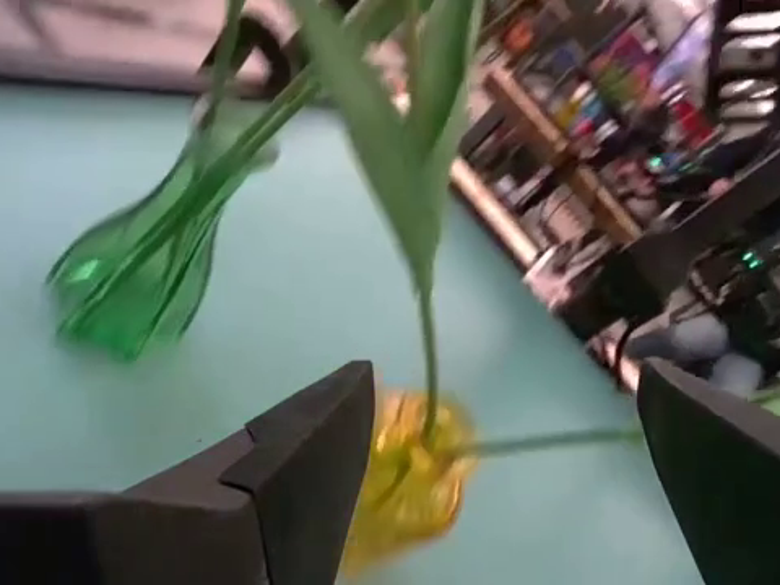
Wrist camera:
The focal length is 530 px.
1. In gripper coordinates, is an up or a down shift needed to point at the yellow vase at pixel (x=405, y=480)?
Down
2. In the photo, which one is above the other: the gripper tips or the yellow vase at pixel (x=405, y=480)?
The gripper tips
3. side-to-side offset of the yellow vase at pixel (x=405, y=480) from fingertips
3.6 centimeters left
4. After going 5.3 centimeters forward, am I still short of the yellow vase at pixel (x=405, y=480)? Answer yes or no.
Yes
